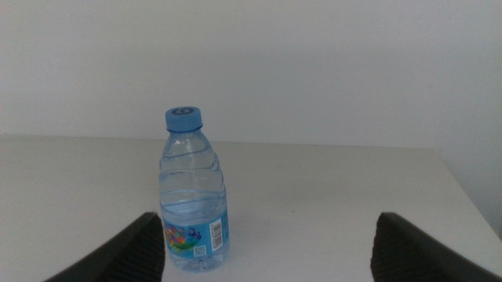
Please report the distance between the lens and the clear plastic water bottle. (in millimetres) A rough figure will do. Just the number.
324
